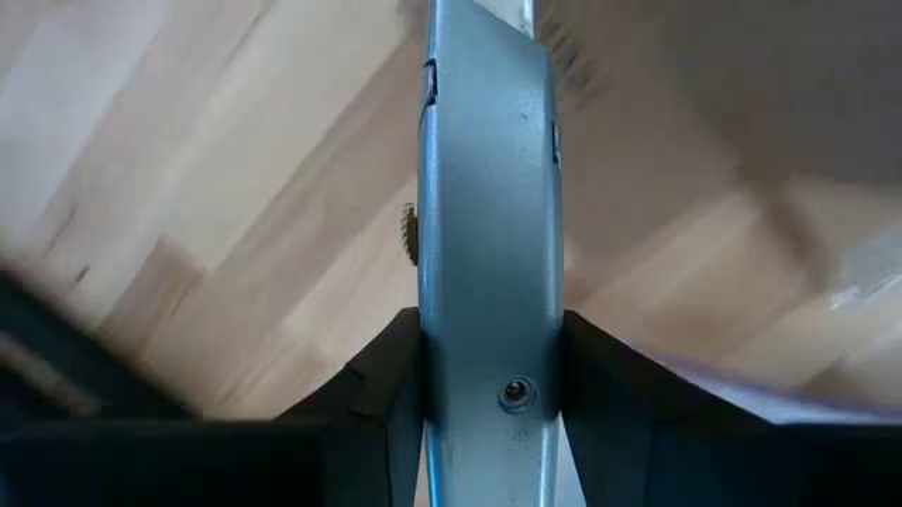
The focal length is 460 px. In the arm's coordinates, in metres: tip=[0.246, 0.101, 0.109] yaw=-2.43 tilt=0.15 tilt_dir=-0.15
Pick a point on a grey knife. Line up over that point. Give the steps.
Grey knife: at (485, 241)
Where the gripper would land: (492, 332)
Offset right in the picture ≈ -0.003 m
Offset up in the picture ≈ 0.025 m
Picture right, in the arm's axes = (cos(yaw), sin(yaw)) = (cos(-2.43), sin(-2.43)) = (-0.757, -0.653)
Picture up, in the arm's axes = (-sin(yaw), cos(yaw)) = (0.653, -0.757)
Move = offset right × picture right + offset up × picture up = -0.003 × (-0.757, -0.653) + 0.025 × (0.653, -0.757) = (0.019, -0.017) m
New position = tip + move = (0.246, 0.101) + (0.019, -0.017) = (0.265, 0.084) m
Length of the move = √(0.019² + (-0.017)²) = 0.025 m
Lined up already (within 0.02 m)? 0.025 ≥ 0.02, so no
